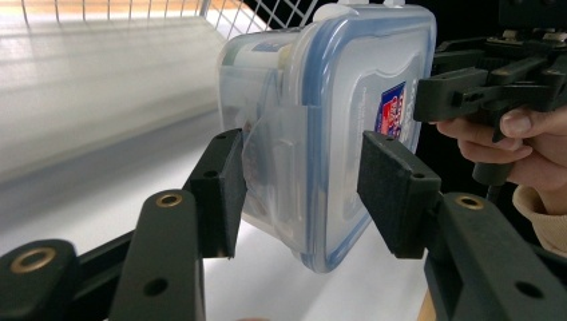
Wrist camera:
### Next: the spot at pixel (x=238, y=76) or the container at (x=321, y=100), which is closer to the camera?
container at (x=321, y=100)

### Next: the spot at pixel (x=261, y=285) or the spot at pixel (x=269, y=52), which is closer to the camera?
spot at pixel (x=269, y=52)

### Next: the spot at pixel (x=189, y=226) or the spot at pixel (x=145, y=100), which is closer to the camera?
spot at pixel (x=189, y=226)

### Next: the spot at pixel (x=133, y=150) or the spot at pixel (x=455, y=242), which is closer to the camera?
spot at pixel (x=455, y=242)

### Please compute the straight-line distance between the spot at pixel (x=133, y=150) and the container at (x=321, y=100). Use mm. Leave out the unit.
230

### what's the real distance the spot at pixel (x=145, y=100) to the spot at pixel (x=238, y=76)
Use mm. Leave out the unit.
212

